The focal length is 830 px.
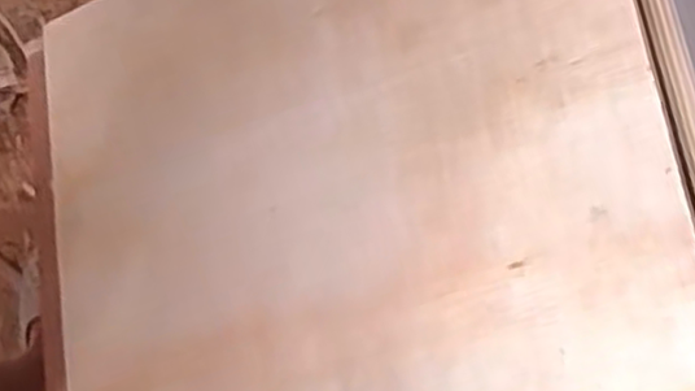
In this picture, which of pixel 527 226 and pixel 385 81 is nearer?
pixel 527 226

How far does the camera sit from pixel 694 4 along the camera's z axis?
44.57 inches

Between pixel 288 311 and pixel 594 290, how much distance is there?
302 mm

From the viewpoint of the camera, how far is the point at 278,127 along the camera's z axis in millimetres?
865

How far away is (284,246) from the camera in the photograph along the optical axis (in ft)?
2.74

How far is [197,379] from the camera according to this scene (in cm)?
87.4

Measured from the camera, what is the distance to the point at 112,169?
1013 millimetres

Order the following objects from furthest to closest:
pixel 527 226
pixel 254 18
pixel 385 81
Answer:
1. pixel 254 18
2. pixel 385 81
3. pixel 527 226

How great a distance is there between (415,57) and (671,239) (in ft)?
0.95

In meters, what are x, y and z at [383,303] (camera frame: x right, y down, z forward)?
(0.034, 0.099, 0.770)

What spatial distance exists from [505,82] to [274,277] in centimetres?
30.0

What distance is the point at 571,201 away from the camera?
27.25 inches

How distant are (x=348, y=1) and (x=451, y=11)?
0.12m

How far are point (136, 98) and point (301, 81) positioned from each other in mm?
249

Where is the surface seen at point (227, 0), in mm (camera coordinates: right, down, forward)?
(-136, -222, 938)

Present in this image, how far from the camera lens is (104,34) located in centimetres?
103.6

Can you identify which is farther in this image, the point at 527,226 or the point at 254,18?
the point at 254,18

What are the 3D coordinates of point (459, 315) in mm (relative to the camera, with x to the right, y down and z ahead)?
(100, 105, 735)

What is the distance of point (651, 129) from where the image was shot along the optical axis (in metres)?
0.67

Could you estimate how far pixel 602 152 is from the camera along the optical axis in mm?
684

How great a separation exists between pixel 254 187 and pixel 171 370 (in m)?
0.22

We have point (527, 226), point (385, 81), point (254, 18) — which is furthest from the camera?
point (254, 18)
